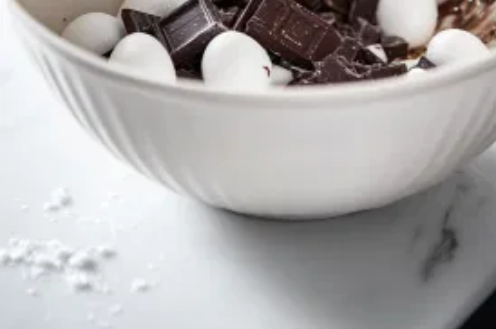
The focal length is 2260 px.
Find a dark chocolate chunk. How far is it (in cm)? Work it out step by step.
Pixel: (292, 31)
Edges: (256, 11), (333, 51)
Size in the image = √((333 − 256)² + (51 − 11)²) = 87 px
Physical size ≈ 3.3 cm
Depth = focal length × physical size / size in the image = 2260 × 3.3 / 87 = 85.7 cm
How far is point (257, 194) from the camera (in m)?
0.766
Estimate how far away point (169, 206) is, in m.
0.819
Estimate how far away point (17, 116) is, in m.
0.874
